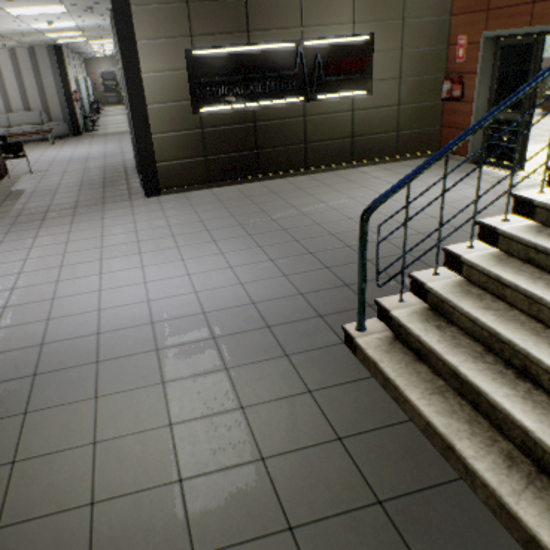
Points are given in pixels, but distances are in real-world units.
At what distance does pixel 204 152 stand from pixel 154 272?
13.3 feet

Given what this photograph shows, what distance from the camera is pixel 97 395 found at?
3474 millimetres

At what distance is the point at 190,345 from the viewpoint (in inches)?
160

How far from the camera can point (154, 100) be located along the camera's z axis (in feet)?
27.4

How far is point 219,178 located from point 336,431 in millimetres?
6972

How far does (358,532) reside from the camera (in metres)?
2.37

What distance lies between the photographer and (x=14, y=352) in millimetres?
4091

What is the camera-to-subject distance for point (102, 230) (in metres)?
7.24

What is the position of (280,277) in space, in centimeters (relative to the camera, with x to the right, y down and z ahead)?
(5, 4, 524)

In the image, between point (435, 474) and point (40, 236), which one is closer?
point (435, 474)

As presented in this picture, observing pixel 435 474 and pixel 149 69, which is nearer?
pixel 435 474

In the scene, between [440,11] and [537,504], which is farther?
[440,11]

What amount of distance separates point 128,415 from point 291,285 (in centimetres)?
232

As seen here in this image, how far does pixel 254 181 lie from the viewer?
944 cm

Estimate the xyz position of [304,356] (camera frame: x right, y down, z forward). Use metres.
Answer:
(0.23, 0.66, 3.82)

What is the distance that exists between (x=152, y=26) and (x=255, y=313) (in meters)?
5.94

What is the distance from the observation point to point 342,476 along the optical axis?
270 centimetres

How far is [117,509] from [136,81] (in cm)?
738

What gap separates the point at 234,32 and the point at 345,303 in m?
5.99

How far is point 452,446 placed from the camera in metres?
2.66

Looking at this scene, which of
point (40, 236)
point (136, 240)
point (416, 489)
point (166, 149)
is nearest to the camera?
point (416, 489)

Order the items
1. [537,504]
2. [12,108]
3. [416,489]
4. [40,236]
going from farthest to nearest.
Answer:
[12,108], [40,236], [416,489], [537,504]

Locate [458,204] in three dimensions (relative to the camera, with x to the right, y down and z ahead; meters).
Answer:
(2.67, -1.02, 7.26)
